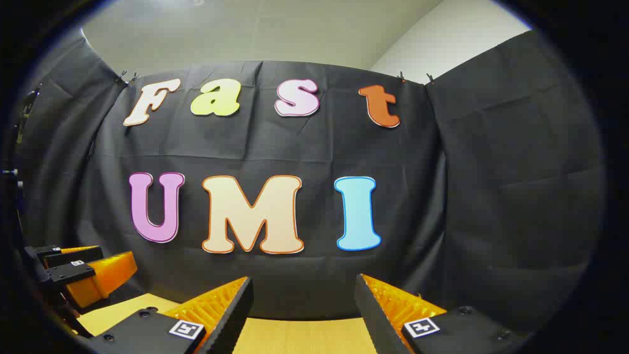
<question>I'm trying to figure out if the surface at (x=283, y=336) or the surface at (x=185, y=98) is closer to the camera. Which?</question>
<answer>The surface at (x=283, y=336)</answer>
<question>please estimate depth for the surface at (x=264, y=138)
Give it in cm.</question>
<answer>79.2 centimetres</answer>
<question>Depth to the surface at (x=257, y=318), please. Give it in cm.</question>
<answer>57.4 centimetres</answer>
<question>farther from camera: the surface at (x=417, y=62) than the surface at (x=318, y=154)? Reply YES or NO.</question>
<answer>YES</answer>
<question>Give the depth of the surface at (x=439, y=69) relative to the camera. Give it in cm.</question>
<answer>121.8 centimetres</answer>
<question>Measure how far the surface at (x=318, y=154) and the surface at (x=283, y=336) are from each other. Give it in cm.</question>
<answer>79.0 centimetres</answer>
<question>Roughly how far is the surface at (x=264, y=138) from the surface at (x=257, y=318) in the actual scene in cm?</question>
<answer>81.8 centimetres</answer>
